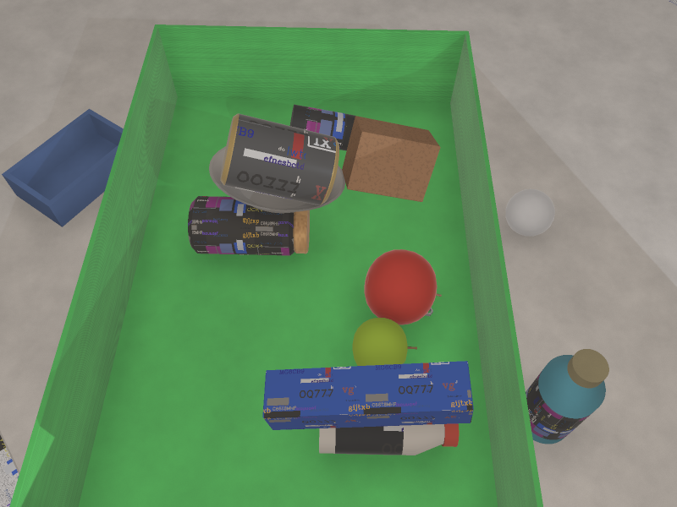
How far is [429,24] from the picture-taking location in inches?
37.82

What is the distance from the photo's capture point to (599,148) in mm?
816

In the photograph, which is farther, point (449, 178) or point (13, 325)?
point (449, 178)

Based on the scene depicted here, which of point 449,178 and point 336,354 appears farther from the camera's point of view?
point 449,178

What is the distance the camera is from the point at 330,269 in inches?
27.63

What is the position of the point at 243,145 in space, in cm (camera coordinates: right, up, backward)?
(-9.2, 10.4, -57.7)

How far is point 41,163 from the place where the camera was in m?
0.762

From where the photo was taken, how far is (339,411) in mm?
518

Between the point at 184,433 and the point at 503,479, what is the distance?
30.8 cm

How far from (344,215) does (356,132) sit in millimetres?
127

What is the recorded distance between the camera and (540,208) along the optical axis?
69.1 cm

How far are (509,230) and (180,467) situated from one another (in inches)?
18.21

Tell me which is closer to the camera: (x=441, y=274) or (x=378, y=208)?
(x=441, y=274)

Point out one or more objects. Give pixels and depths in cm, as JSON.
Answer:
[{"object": "can", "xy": [279, 160], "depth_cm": 58.7}, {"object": "jar", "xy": [244, 229], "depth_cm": 66.2}]

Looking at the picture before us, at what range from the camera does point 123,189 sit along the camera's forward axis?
65.6cm

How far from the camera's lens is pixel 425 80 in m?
0.825

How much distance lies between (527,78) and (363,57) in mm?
268

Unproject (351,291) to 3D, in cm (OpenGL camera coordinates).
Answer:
(1.5, -4.4, -68.6)
